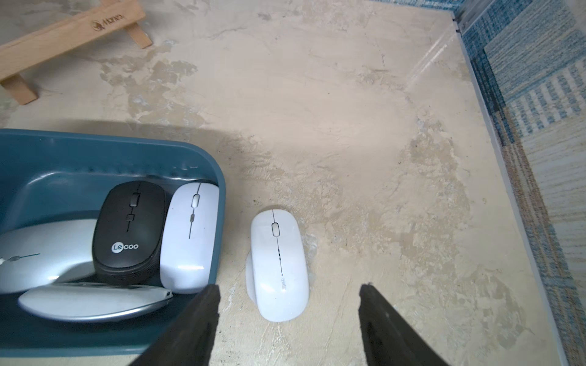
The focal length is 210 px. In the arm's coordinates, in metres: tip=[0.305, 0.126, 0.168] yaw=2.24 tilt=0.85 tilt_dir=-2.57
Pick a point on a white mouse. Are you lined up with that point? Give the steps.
White mouse: pixel (45, 252)
Where the gripper would land, going straight down: (276, 282)
Error right in the image ≈ -0.227 m
Error up in the image ≈ 0.023 m
Image right, in the arm's axes = (cos(yaw), sin(yaw)) = (cos(2.24), sin(2.24)) = (-0.620, 0.784)
Image up, in the arm's axes = (-sin(yaw), cos(yaw)) = (-0.784, -0.620)
Move = error right × image right + error up × image up = -0.227 × (-0.620, 0.784) + 0.023 × (-0.784, -0.620) = (0.123, -0.192) m
Goal = tip + move = (0.305, 0.126) + (0.123, -0.192) = (0.428, -0.066) m
Distance to move = √(0.123² + (-0.192)²) = 0.228 m
Lined up (within 0.02 m)? 0.228 ≥ 0.02, so no
